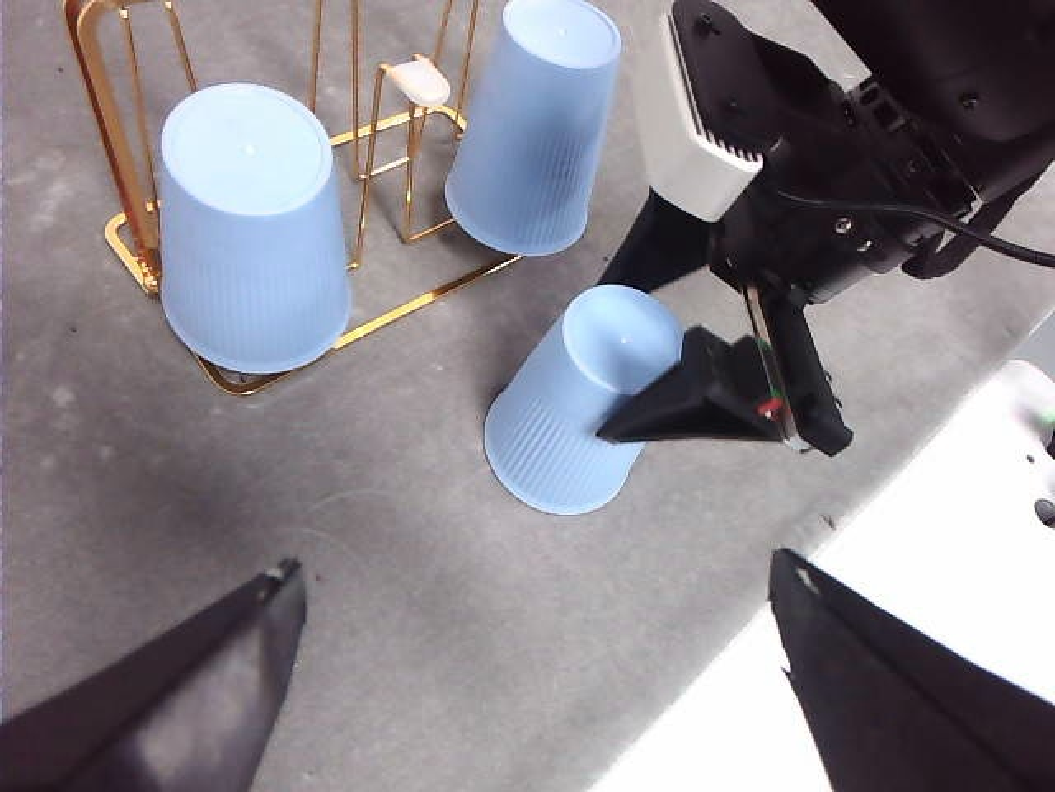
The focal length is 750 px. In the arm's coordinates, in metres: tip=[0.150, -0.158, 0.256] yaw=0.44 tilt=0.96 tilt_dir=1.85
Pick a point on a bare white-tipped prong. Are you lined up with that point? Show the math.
Bare white-tipped prong: pixel (416, 75)
Spot straight below the gripper: (420, 771)
Gap right in the image ≈ -0.035 m
Gap up in the image ≈ 0.239 m
Image right, in the arm's axes = (cos(yaw), sin(yaw)) = (cos(0.44), sin(0.44)) = (0.905, 0.426)
Image up, in the arm's axes = (-sin(yaw), cos(yaw)) = (-0.426, 0.905)
Move = gap right × image right + gap up × image up = -0.035 × (0.905, 0.426) + 0.239 × (-0.426, 0.905) = (-0.133, 0.201) m
Target = tip + move = (0.150, -0.158) + (-0.133, 0.201) = (0.017, 0.043) m
Distance to move = √((-0.133)² + 0.201²) = 0.241 m
Lined up (within 0.02 m)? 0.241 ≥ 0.02, so no
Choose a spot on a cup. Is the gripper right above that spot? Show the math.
Cup: pixel (577, 406)
Spot straight below the gripper: (420, 771)
Gap right in the image ≈ 0.047 m
Gap up in the image ≈ 0.127 m
Image right, in the arm's axes = (cos(yaw), sin(yaw)) = (cos(0.44), sin(0.44)) = (0.905, 0.426)
Image up, in the arm's axes = (-sin(yaw), cos(yaw)) = (-0.426, 0.905)
Move = gap right × image right + gap up × image up = 0.047 × (0.905, 0.426) + 0.127 × (-0.426, 0.905) = (-0.012, 0.135) m
Target = tip + move = (0.150, -0.158) + (-0.012, 0.135) = (0.138, -0.023) m
Distance to move = √((-0.012)² + 0.135²) = 0.136 m
Lined up (within 0.02 m)? 0.136 ≥ 0.02, so no
